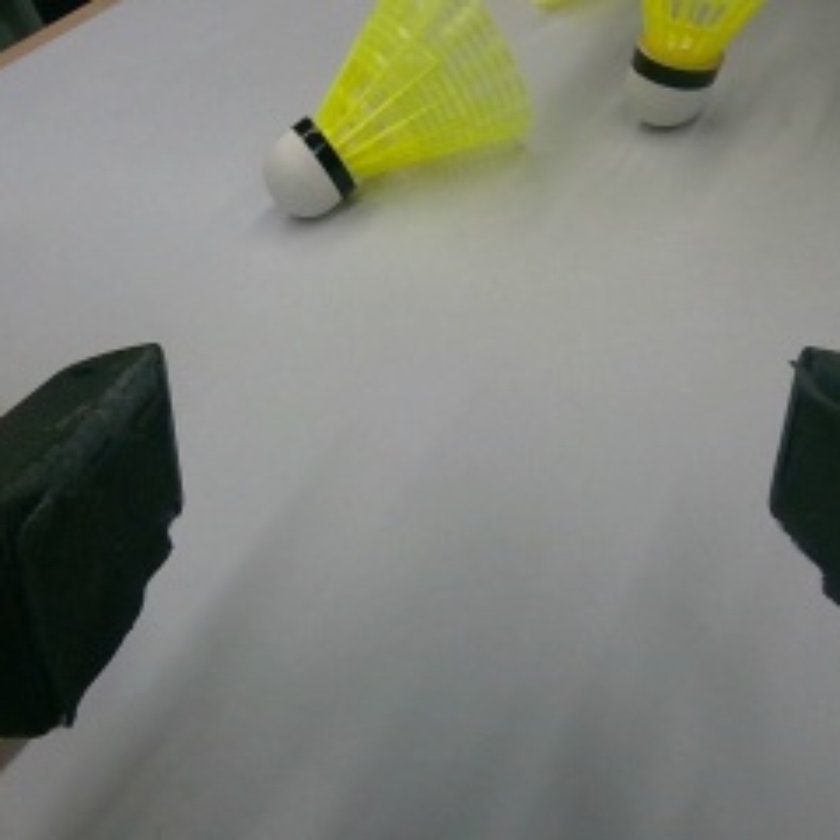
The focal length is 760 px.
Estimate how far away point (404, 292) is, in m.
0.216
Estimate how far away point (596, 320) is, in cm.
19.4
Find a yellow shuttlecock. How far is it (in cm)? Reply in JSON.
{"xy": [428, 99], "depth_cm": 23.7}
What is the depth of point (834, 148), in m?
0.226
